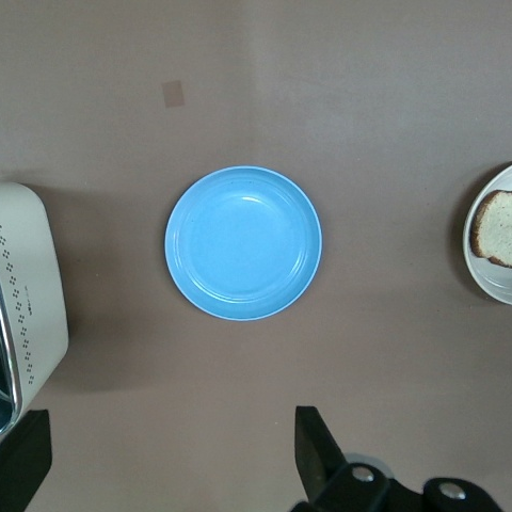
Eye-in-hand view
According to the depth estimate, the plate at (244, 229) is five hundred thirty-five millimetres from the camera.
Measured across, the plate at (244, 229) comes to one hundred ninety-nine millimetres.
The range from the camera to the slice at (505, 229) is five hundred thirty-two millimetres.
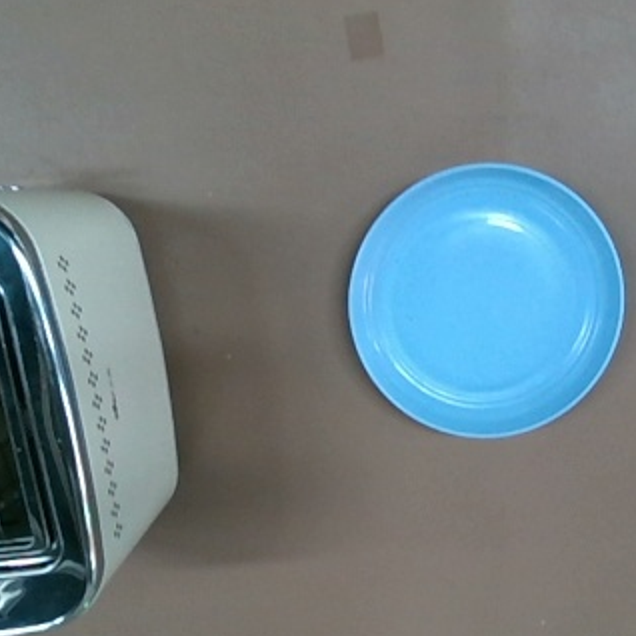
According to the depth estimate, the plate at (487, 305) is five hundred seventy-three millimetres from the camera.
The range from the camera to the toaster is three hundred ninety-one millimetres.
